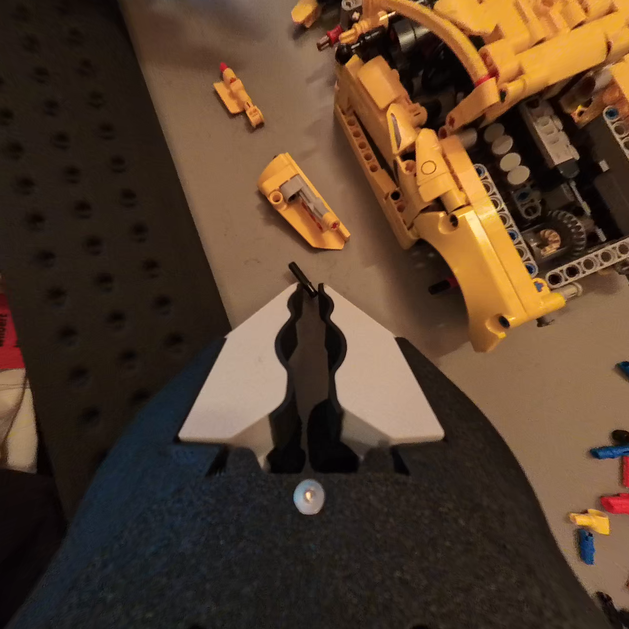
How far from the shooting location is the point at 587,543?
5.39 inches

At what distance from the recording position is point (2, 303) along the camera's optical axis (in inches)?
6.81

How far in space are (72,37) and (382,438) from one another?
26.4 cm

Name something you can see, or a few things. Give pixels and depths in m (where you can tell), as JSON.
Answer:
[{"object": "short black pin", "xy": [303, 276]}, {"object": "car", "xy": [476, 170], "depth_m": 0.117}]

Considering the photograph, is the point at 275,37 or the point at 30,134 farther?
the point at 275,37

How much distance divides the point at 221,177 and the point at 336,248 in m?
0.086

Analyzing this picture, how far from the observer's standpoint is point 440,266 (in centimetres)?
15.8

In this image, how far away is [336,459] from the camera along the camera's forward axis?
14.9 cm

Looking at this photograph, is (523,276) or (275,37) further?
(275,37)

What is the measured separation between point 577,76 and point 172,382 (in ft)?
0.692

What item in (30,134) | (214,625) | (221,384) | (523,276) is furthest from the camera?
(30,134)

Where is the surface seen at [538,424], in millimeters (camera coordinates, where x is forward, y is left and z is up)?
(148, -126, -62)

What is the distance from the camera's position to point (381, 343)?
9.3cm

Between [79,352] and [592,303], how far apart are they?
0.922ft

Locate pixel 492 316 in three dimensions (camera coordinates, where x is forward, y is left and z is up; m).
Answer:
(0.112, -0.076, -0.001)

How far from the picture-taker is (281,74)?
0.171 meters

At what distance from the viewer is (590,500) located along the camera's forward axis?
0.470 feet

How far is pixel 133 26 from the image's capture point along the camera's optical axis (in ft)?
0.583
